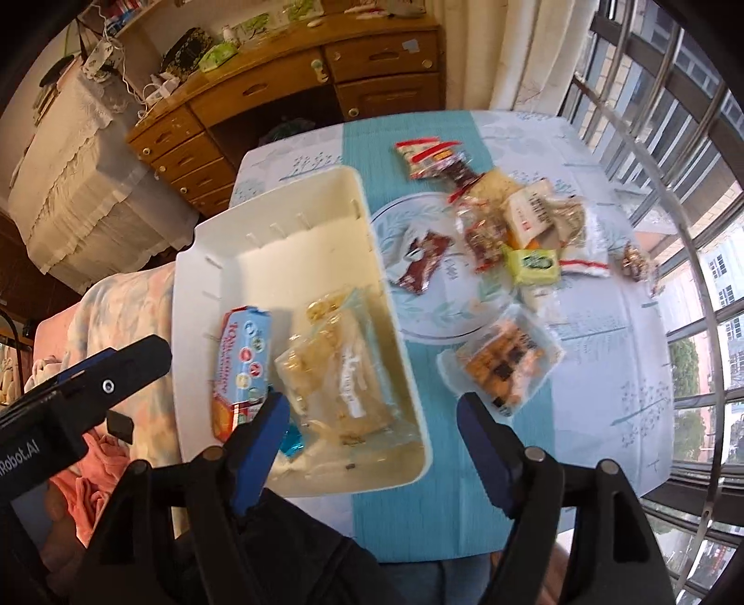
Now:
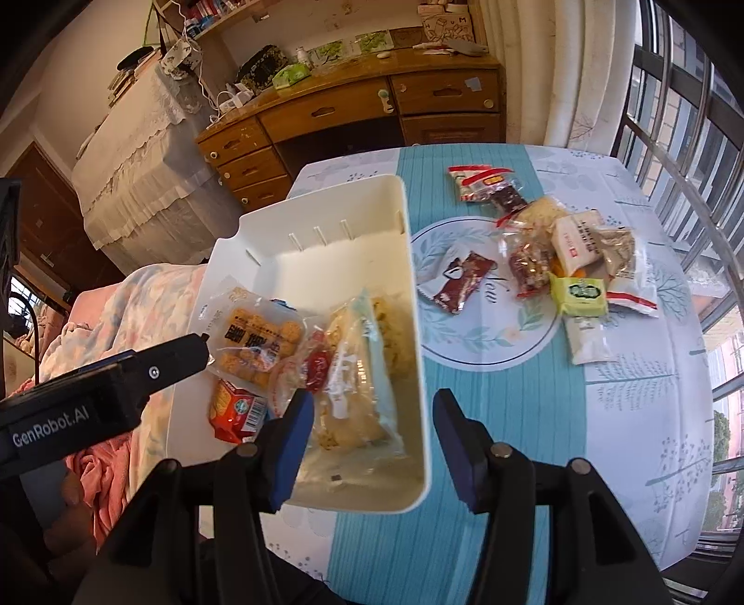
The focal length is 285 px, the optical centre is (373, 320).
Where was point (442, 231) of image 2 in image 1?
[397, 212]
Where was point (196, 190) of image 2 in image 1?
[134, 189]
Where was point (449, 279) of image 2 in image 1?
[411, 262]
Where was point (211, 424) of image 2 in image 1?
[218, 440]
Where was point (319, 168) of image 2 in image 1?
[262, 155]
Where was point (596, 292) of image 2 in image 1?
[549, 263]
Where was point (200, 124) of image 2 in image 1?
[128, 122]
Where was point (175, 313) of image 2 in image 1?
[140, 325]
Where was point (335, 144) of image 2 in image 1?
[268, 117]
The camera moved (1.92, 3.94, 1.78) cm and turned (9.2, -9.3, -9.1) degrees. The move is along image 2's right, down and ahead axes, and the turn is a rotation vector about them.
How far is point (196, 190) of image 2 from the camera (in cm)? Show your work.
Match in image 1: (134, 189)
Lens distortion: too large to triangulate
Depth by eye ≈ 103.6 cm
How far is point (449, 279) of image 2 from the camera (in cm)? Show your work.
Match in image 1: (411, 262)
Lens distortion: small
With the camera's turn undone = (411, 262) rotated by (-9.2, 9.3, 9.1) degrees = (464, 318)
Parallax in y = 318 - 279 = 39 px
Pixels from centre = 318 - 320 = -2 px
Depth = (focal length × move down - pixels from centre × move ahead) / parallax = (285 × 3.94 - (-2) × 1.78) / 39 = (1122.9 - (-3.56)) / 39 = 1126.46 / 39 = 28.9 cm
